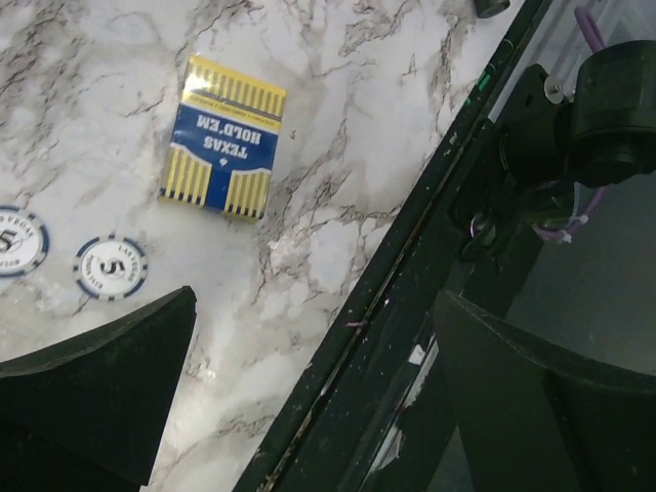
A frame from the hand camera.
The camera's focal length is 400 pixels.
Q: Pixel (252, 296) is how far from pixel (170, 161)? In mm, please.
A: 104 millimetres
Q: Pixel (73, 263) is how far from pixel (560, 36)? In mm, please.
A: 511 millimetres
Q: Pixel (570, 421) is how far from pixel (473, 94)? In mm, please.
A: 369 millimetres
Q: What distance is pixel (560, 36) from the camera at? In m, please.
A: 0.434 metres
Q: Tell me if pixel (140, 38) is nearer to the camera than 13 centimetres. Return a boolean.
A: false
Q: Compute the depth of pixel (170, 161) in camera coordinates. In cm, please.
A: 24.2 centimetres
